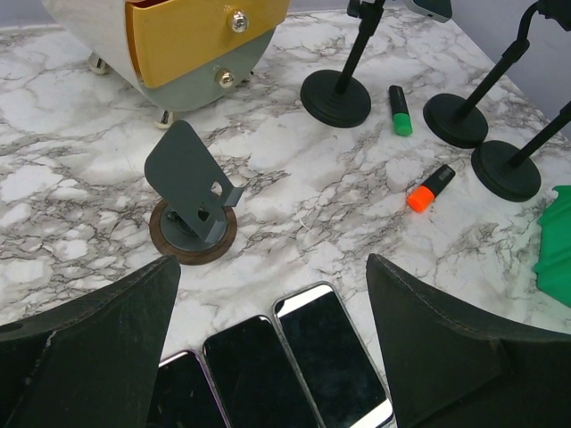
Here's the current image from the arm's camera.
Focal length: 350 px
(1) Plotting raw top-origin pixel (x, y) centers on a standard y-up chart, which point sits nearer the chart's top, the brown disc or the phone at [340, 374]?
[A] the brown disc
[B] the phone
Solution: [B]
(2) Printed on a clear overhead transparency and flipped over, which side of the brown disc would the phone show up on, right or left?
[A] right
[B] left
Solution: [B]
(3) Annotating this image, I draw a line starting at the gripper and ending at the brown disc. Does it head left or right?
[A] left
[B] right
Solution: [A]
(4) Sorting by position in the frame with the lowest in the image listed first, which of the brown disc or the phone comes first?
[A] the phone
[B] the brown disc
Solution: [A]
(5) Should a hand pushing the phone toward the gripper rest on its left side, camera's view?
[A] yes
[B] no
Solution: [B]
